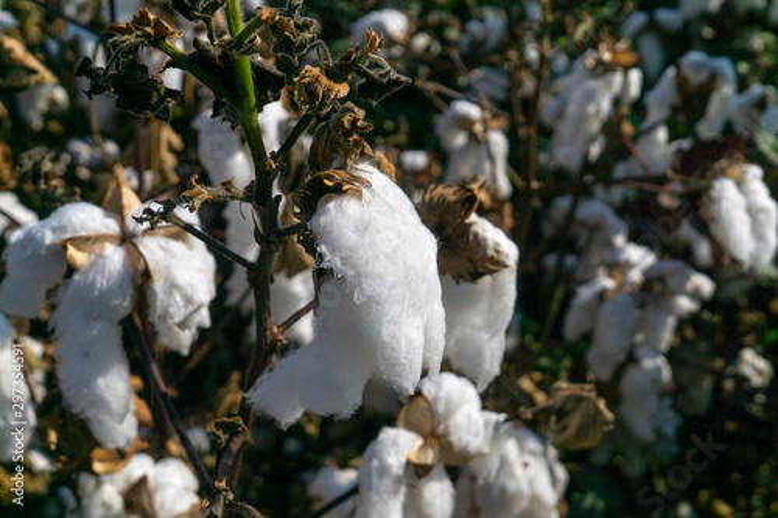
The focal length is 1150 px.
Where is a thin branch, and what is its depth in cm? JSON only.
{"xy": [167, 400], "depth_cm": 41.4}
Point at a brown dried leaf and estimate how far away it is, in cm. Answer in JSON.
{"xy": [574, 416], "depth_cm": 50.2}
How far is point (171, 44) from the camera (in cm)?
32.4
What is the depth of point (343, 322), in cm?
33.9
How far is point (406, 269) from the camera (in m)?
0.334
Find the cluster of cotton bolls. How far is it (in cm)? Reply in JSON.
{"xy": [439, 445], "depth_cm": 46.2}
